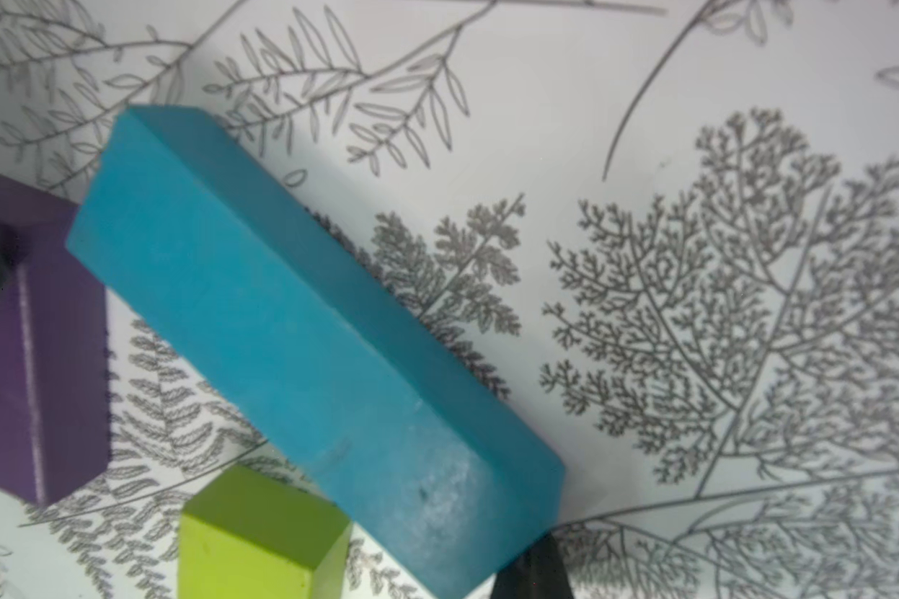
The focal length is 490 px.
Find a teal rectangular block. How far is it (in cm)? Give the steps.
Location: (302, 345)
Edges: (244, 415), (376, 280)
Size in pixels = √((376 − 244)² + (415 − 280)²) = 189 px
Real size ≈ 3.1 cm
Distance from the camera = focal length × real size / size in pixels = 490 × 3.1 / 189 = 8.0 cm
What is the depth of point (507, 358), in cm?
8.8
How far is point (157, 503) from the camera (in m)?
0.121
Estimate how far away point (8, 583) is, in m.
0.145
